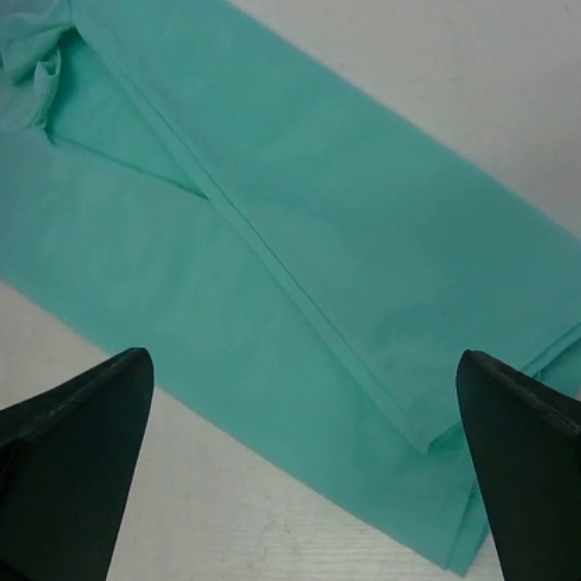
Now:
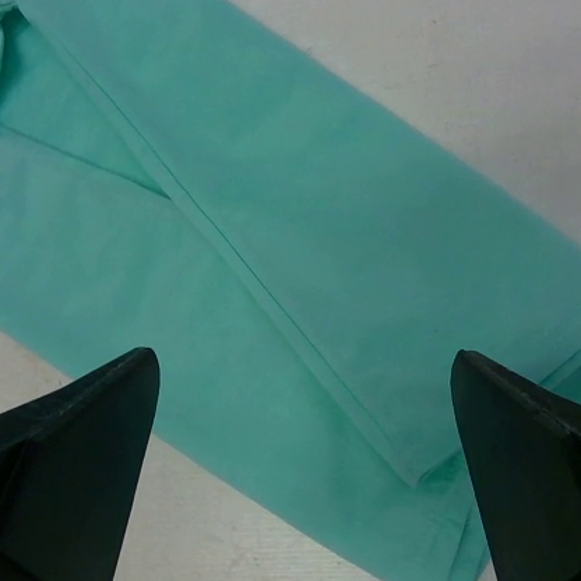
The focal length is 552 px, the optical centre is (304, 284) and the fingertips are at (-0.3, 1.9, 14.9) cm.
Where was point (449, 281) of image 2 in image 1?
[457, 270]
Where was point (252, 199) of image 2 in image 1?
[282, 199]
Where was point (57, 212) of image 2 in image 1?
[107, 213]
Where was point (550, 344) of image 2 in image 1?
[547, 324]
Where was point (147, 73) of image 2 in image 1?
[188, 87]
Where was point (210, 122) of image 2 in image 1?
[244, 131]
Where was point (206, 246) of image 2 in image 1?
[240, 242]
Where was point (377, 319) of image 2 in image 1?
[392, 304]
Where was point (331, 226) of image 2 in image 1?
[353, 223]
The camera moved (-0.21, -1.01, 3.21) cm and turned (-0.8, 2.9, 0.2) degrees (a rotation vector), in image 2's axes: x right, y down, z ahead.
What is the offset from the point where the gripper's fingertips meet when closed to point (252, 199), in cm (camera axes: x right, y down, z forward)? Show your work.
Same point in image 1: (282, 199)
Lens distortion: small
Corrected for the turn = (282, 199) rotated by (0.8, -2.9, -0.2) degrees = (254, 191)
Disparity in y = 191 − 199 = -8 px, too small to triangulate
Depth by eye ≈ 29.9 cm
Right of the camera = (x − centre x) × depth / focal length = (252 − 304) × 29.9 / 552 = -2.8 cm
Down from the camera = (y − centre y) × depth / focal length = (199 − 284) × 29.9 / 552 = -4.6 cm
Offset = (right, down, depth) − fingertips = (-2.8, -4.6, 29.9) − (-0.3, 1.9, 14.9) = (-2.5, -6.5, 15.0) cm
Between the fingers? no
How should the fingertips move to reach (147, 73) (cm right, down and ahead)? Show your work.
Same point in image 1: (188, 87)
Lens distortion: small, but there's too little parallax to triangulate reliably
Depth by eye ≈ 32.6 cm
Right of the camera ≈ -9.4 cm
Down from the camera ≈ -12.6 cm
Offset = (right, down, depth) − fingertips = (-9.4, -12.6, 32.6) − (-0.3, 1.9, 14.9) = (-9.1, -14.5, 17.7) cm
Between the fingers? no
